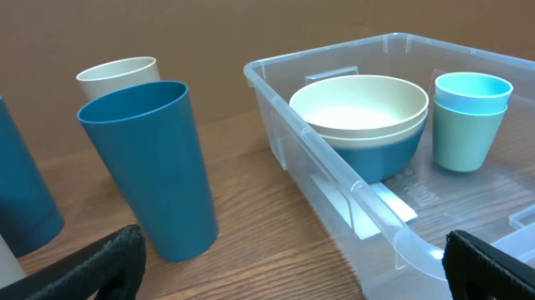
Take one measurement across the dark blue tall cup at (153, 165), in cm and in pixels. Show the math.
Physical size ≈ 7.8 cm
Endpoints: (118, 186), (198, 139)
Size in the image = √((198 - 118)² + (186 - 139)²) = 93 px
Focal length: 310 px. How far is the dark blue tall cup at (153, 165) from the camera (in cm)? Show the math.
Depth = focal length · physical size / size in the image = 310 · 7.8 / 93 = 26.0 cm
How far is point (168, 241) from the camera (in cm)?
29.7
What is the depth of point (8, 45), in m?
0.449
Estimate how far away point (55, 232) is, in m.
0.365
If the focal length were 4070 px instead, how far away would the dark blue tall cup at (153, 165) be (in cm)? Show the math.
Depth = focal length · physical size / size in the image = 4070 · 7.8 / 93 = 341.4 cm
